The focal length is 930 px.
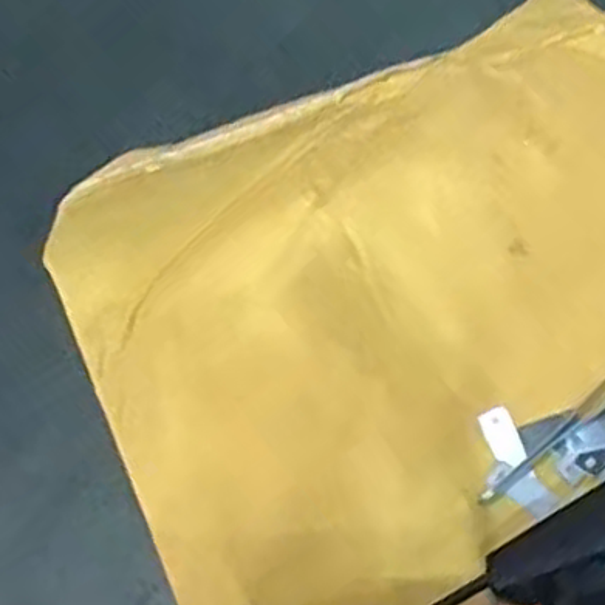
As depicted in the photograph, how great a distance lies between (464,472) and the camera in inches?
15.28

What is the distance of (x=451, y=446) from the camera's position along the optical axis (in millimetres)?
392

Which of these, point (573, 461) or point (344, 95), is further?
point (344, 95)

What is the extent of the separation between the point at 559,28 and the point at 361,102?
106 mm

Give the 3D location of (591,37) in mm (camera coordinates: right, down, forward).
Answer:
(141, -129, 440)

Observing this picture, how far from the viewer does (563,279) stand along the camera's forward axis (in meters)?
0.408

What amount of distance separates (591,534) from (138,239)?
24.8 centimetres

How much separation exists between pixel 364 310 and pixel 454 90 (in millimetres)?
119

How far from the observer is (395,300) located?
0.411 metres

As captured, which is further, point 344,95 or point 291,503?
point 344,95

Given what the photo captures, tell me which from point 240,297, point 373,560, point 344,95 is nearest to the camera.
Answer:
point 373,560

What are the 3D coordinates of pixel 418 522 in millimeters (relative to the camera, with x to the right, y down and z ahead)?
(48, 91, 384)

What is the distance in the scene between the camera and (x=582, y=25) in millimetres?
449

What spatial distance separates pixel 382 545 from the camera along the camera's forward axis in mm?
383

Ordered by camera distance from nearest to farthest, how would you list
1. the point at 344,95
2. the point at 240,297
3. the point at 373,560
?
1. the point at 373,560
2. the point at 240,297
3. the point at 344,95

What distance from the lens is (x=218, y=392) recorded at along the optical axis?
0.418 meters

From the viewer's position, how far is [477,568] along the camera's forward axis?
37.2 cm

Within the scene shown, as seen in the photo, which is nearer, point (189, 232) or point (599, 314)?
point (599, 314)

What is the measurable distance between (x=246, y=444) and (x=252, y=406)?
1.7cm

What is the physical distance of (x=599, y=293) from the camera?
0.404 meters

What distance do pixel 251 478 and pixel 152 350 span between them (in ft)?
0.251

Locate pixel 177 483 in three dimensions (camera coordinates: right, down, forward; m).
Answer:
(-0.054, 0.078, 0.410)

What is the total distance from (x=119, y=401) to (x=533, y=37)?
10.50 inches
